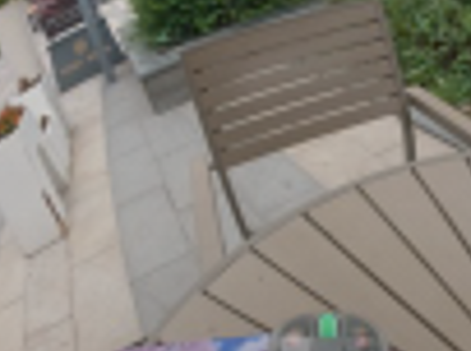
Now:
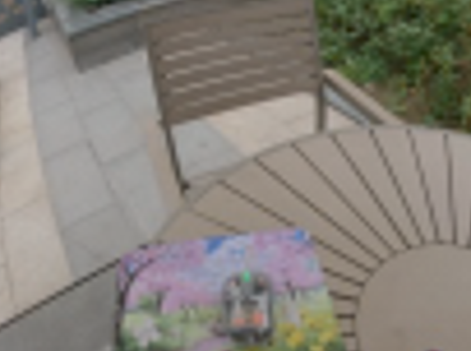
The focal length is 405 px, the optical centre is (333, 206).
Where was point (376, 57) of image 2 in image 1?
[468, 73]
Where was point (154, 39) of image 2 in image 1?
[196, 66]
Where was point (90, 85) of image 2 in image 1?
[167, 127]
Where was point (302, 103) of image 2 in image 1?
[391, 129]
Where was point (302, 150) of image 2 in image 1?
[371, 193]
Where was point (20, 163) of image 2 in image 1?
[94, 211]
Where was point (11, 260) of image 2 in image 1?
[79, 312]
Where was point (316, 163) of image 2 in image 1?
[390, 212]
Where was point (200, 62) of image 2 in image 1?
[255, 90]
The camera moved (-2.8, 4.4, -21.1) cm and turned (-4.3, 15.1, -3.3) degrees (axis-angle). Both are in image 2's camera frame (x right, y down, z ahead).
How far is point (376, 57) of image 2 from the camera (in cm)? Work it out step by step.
Match in image 1: (468, 73)
Lens distortion: too large to triangulate
Estimated depth ≈ 241.3 cm
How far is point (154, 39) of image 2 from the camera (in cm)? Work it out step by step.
Match in image 1: (196, 66)
Lens distortion: too large to triangulate
Estimated depth ≈ 92.3 cm
